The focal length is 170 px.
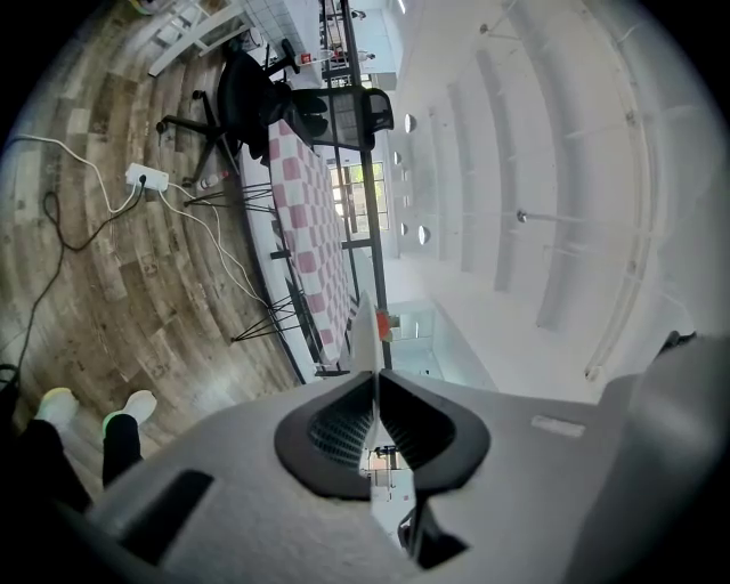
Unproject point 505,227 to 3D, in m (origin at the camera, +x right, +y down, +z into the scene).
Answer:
(3.179, -1.453, 3.166)

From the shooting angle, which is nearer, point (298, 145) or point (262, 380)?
point (298, 145)

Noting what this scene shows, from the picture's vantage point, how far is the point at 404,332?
5244mm

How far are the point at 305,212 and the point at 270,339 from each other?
1.38 m

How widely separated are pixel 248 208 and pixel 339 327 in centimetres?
121.3

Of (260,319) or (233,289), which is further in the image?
(260,319)

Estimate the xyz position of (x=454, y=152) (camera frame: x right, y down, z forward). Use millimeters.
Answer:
(2553, -4038, 3865)

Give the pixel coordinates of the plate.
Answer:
[365,330]

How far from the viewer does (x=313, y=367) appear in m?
2.15

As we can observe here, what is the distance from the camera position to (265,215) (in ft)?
4.49

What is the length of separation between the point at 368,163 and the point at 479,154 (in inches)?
167.69

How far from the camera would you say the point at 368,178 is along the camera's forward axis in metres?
1.18

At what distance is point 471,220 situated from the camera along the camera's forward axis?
4229 millimetres

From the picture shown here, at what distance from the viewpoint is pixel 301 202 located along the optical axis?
24.65 inches

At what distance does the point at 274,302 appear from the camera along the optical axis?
4.926ft

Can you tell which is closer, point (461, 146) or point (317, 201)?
point (317, 201)

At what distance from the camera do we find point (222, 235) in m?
1.02

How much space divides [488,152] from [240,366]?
5.72m
